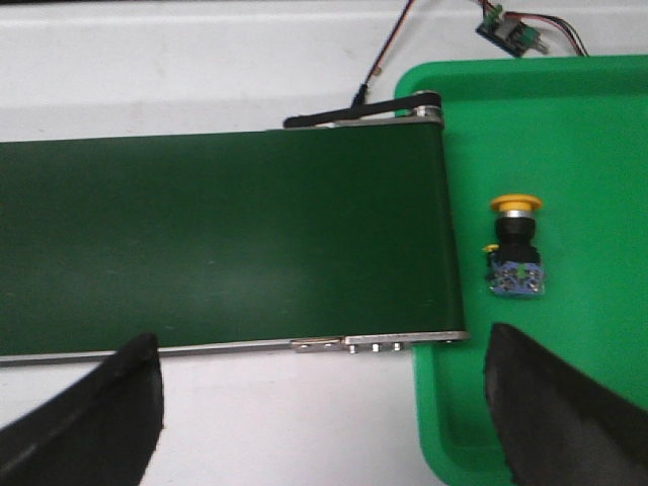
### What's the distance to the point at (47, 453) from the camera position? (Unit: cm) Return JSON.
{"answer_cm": 7.0}

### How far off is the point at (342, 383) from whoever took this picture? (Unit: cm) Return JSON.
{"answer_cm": 36.7}

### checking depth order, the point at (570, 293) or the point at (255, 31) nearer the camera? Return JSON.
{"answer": "point at (570, 293)"}

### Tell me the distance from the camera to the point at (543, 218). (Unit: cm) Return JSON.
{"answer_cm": 40.3}

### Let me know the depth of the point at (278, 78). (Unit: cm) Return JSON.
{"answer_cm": 44.6}

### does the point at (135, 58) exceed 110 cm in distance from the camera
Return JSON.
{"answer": false}

